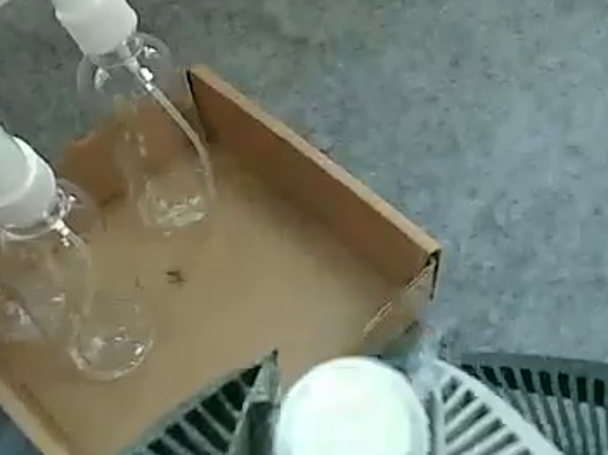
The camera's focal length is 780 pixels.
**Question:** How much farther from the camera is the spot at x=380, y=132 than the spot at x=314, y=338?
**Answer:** approximately 5.7 centimetres

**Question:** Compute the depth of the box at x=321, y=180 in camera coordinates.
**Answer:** approximately 35.0 centimetres

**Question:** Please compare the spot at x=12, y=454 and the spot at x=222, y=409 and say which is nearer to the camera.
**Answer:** the spot at x=222, y=409

